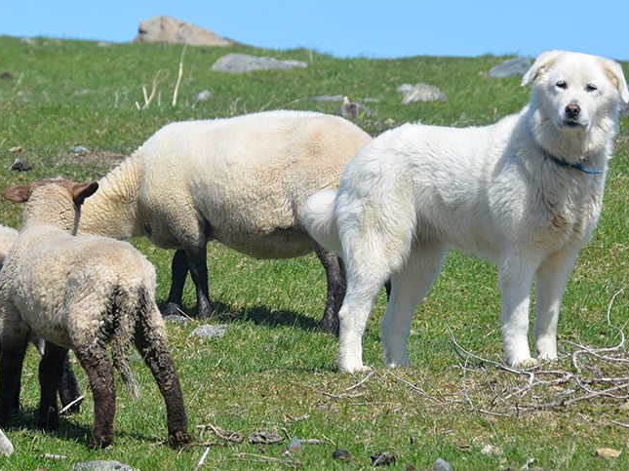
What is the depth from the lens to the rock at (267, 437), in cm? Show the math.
Edge pixels: (248, 436), (282, 437)
True span across the line of sight ≈ 20.1 cm
Span in the image = √((282 − 248)² + (437 − 436)²) = 34 px
Focal length ≈ 2450 px
Distance from the camera = focal length × true span ÷ span in the image = 2450 × 20.1 ÷ 34 = 1448.4 cm
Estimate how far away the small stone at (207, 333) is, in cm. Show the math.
Edge pixels: (191, 332), (226, 332)
True span across the line of sight ≈ 32.2 cm
Span in the image = 226 − 191 = 35 px
Distance from the camera = focal length × true span ÷ span in the image = 2450 × 32.2 ÷ 35 = 2254.0 cm
